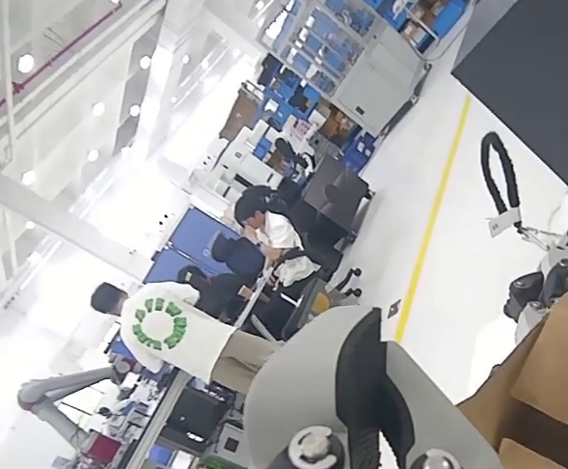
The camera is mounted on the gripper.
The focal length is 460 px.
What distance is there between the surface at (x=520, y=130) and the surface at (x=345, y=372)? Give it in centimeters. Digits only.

115.5

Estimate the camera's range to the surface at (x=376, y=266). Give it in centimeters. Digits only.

358.9

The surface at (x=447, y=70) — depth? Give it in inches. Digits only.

205.8

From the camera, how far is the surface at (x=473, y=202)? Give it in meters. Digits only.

2.690

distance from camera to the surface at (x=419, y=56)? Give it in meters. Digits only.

6.260

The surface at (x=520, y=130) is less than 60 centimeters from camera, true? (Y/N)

N

